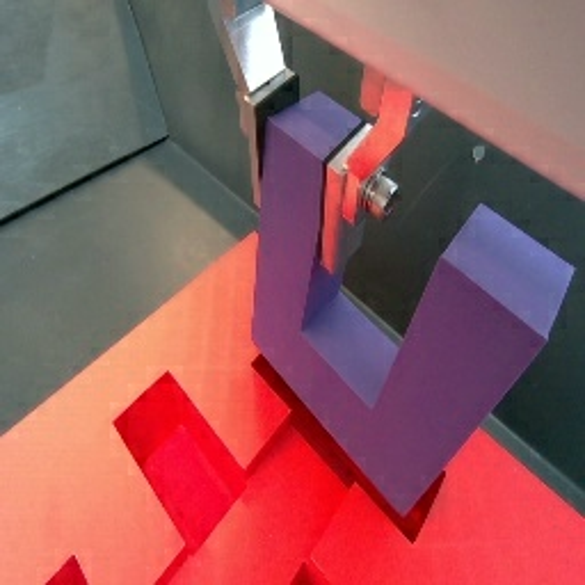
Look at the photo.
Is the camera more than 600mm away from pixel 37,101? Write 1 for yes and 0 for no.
0
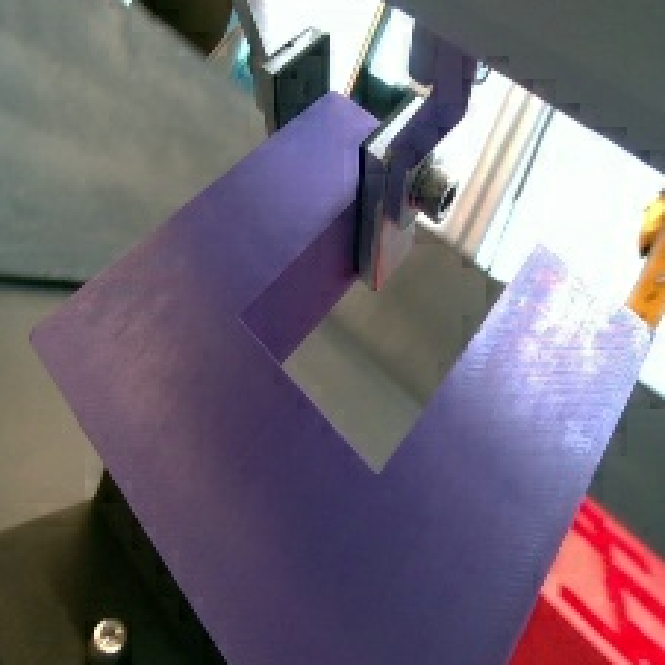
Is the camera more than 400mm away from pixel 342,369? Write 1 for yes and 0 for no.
1
